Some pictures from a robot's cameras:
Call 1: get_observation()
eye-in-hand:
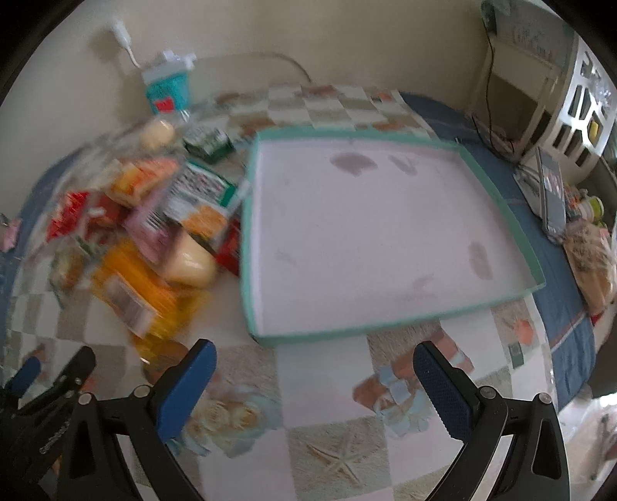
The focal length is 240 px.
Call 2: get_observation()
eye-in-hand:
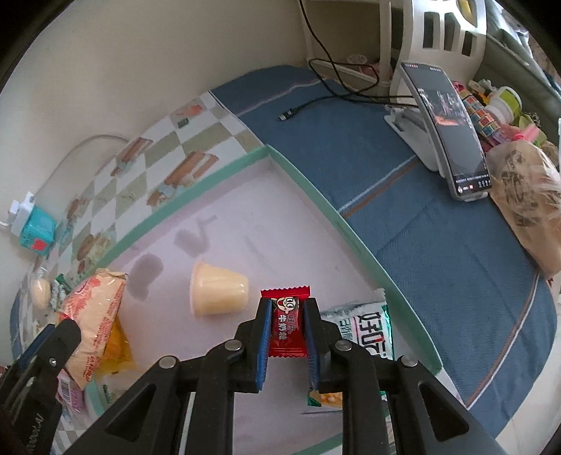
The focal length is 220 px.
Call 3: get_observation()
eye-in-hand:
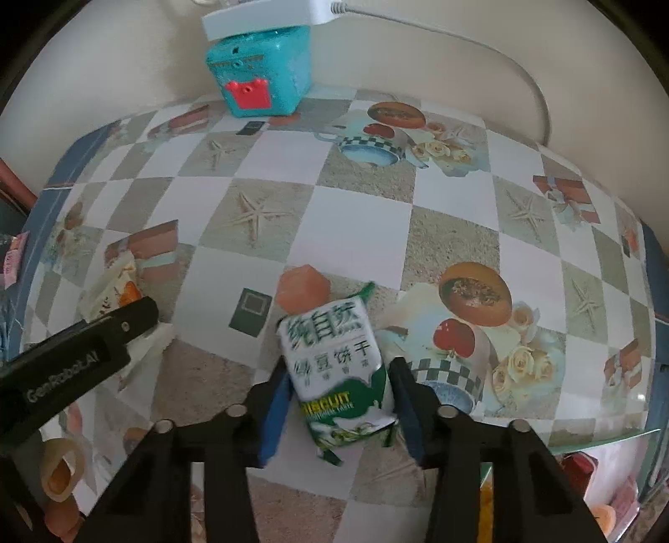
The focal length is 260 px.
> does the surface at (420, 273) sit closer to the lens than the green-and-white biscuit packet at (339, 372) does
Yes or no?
no
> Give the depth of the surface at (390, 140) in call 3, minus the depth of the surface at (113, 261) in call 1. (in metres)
0.041 meters
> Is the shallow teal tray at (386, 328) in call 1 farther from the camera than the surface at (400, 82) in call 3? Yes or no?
no
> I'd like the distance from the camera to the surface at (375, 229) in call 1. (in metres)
about 0.212 meters
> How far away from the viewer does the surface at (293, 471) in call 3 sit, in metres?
about 0.114 meters
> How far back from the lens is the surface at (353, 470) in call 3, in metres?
about 0.114 meters
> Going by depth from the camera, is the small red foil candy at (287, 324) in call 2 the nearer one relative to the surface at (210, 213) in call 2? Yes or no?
yes
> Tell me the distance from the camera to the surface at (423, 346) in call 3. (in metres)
about 0.133 meters
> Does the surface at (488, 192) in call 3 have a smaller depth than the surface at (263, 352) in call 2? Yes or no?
no
